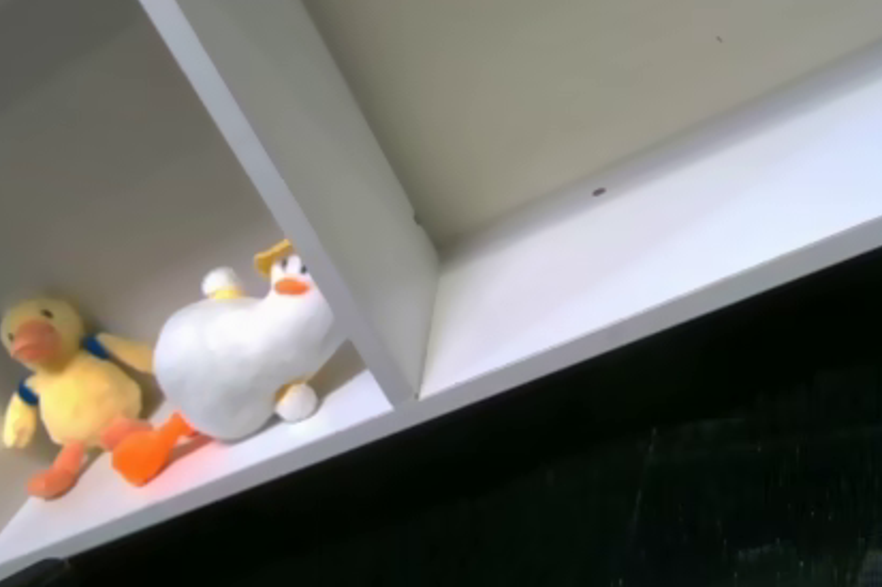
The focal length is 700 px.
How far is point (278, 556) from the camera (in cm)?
44.0
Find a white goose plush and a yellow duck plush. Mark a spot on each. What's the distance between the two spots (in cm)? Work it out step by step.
White goose plush: at (242, 348), depth ≈ 35.2 cm
Yellow duck plush: at (82, 391), depth ≈ 47.3 cm
Gap in the image plane ≈ 14.2 cm
Depth gap = 47.3 - 35.2 = 12.1 cm
Straight-line distance = √(gap in the image plane² + depth gap²) = √(14.2² + 12.1²) = 18.7 cm
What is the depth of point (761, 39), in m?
0.421
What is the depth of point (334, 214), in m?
0.322
